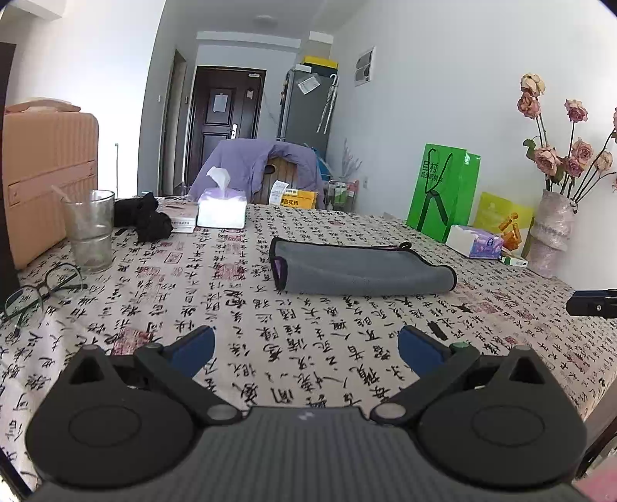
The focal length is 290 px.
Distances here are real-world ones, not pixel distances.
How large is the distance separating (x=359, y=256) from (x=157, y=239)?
370mm

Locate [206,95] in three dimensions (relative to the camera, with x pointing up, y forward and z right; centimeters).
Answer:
(274.4, 412.7, -169.3)

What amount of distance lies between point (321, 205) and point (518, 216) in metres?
0.789

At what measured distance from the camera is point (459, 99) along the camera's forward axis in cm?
108.9

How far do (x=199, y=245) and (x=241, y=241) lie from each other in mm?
81

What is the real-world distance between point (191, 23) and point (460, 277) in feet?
14.798

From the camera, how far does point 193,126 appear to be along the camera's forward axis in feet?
14.024

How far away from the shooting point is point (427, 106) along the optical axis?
4.433ft

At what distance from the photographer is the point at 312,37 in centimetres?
313.7

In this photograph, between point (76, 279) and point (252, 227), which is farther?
point (252, 227)

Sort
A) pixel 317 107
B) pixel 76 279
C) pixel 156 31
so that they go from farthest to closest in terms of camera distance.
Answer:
pixel 317 107, pixel 156 31, pixel 76 279

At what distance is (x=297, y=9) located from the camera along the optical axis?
2685mm

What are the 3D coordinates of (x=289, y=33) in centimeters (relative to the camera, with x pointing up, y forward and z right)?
(345.6, 347.8, -26.9)

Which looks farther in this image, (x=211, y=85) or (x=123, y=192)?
(x=211, y=85)

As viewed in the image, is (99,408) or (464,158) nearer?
(99,408)

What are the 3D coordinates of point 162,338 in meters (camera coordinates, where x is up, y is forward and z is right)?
(-0.081, 0.256, -0.144)

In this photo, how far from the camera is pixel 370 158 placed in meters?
2.112

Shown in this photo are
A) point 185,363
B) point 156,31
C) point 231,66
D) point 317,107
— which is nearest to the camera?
point 185,363

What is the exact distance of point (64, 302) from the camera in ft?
0.844

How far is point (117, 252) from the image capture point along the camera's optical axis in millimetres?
402

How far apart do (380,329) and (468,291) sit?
253mm

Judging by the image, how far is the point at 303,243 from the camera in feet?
1.771

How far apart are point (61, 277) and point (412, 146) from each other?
1.718 meters
